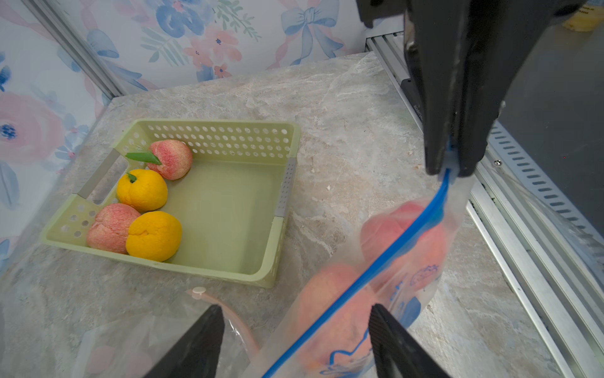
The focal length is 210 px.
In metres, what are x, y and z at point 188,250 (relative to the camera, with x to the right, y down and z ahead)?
(-0.160, 0.081, 0.310)

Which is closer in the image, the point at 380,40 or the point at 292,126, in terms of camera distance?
the point at 292,126

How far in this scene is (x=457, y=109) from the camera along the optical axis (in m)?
0.087

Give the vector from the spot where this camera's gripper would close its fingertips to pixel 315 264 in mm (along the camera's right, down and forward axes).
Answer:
(24, 40, 188)

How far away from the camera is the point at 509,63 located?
2.84 inches

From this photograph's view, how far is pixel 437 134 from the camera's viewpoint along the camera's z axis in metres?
0.090

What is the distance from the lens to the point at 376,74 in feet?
1.596

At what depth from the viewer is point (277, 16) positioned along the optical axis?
20.05 inches

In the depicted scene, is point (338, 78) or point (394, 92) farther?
point (338, 78)

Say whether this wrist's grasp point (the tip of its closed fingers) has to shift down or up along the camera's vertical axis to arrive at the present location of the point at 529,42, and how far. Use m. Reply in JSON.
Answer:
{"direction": "up", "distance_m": 0.096}

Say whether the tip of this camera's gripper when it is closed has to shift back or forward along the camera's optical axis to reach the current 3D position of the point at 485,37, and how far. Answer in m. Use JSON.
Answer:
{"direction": "back", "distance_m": 0.022}

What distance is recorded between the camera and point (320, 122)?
1.404ft

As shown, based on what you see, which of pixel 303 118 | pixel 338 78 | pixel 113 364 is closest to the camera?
pixel 113 364

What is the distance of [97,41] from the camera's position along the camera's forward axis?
519 mm

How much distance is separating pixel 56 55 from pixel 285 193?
0.654 meters

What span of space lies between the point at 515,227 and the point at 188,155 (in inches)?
19.80

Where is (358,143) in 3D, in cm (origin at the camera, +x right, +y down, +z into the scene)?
(11.0, -8.3, 38.7)

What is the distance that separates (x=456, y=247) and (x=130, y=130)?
51.7cm

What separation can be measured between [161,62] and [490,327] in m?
0.811

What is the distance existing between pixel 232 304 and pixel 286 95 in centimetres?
40.9

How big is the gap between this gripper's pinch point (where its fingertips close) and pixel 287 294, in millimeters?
186

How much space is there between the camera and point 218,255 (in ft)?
0.986

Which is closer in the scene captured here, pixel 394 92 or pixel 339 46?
pixel 394 92

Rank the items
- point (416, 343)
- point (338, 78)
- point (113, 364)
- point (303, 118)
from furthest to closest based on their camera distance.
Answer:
point (338, 78)
point (303, 118)
point (113, 364)
point (416, 343)

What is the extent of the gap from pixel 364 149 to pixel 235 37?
435mm

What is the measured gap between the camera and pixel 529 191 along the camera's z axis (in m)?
0.298

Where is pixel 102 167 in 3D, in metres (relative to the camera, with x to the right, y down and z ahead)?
(-0.292, -0.034, 0.316)
